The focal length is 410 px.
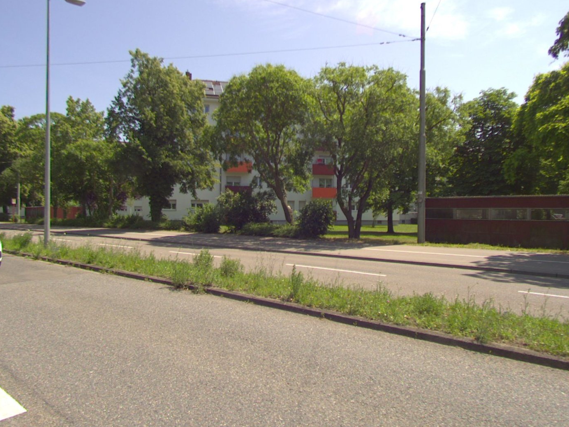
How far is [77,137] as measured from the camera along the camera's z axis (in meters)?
36.8

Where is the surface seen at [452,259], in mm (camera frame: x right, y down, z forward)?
(4666, 1235, 11463)

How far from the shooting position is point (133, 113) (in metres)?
31.2

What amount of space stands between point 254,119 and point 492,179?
644 inches

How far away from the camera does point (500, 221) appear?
18.5 metres

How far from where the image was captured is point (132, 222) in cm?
3322

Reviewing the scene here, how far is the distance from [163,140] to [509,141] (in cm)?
2435

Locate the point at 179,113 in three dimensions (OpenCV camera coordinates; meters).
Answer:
(-7.73, -7.19, 30.02)

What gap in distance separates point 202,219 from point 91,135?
1718cm

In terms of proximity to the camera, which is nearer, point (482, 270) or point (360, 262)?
point (482, 270)

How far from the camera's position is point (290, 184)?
29.5 meters

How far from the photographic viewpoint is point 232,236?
64.8ft

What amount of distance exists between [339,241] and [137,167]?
69.9ft

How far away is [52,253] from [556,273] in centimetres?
1271

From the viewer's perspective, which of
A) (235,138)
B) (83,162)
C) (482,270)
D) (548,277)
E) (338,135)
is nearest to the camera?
(548,277)

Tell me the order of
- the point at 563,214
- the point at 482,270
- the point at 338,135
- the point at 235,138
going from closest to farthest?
the point at 482,270 → the point at 563,214 → the point at 338,135 → the point at 235,138

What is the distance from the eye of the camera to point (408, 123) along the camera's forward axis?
61.3ft

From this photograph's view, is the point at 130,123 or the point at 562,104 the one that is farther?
the point at 130,123

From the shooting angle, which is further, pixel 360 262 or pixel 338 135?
pixel 338 135

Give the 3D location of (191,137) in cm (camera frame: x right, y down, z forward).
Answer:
(-712, -564, 3116)

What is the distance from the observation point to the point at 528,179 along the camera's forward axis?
28.0 metres

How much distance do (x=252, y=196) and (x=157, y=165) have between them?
8.25 metres

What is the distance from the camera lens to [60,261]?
9948mm
